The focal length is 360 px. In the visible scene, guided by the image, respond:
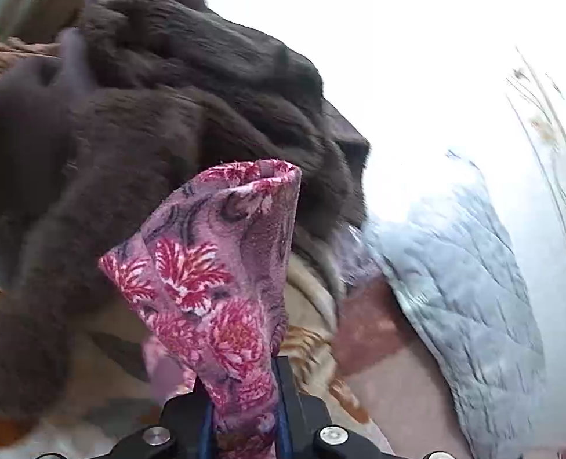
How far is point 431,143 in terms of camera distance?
0.692m

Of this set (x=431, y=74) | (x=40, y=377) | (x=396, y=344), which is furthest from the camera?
(x=431, y=74)

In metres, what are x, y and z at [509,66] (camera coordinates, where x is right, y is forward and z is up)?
(0.475, 0.579, 0.354)

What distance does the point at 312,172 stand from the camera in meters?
0.363

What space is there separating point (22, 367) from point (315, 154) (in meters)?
0.321

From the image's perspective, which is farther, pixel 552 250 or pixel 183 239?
pixel 552 250

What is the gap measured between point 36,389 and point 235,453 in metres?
0.133

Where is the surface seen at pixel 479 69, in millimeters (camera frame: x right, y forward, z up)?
(410, 606, 343)

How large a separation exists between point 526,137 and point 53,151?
79.7 cm

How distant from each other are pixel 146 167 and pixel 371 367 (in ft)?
1.596

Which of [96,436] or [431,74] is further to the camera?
[431,74]

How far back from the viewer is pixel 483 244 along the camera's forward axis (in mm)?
520

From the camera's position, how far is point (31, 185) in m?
0.195

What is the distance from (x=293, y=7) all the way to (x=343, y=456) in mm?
837

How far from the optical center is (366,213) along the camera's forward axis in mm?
637

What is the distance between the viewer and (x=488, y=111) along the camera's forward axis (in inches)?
24.70

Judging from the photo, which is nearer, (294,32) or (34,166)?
(34,166)

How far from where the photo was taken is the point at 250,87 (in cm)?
31.0

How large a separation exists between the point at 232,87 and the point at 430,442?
0.661 meters

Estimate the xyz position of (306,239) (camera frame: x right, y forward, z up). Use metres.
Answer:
(0.032, 0.487, -0.013)

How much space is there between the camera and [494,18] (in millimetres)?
555

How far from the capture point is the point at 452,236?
1.499ft

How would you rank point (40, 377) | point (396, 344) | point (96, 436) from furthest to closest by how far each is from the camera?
point (396, 344)
point (96, 436)
point (40, 377)
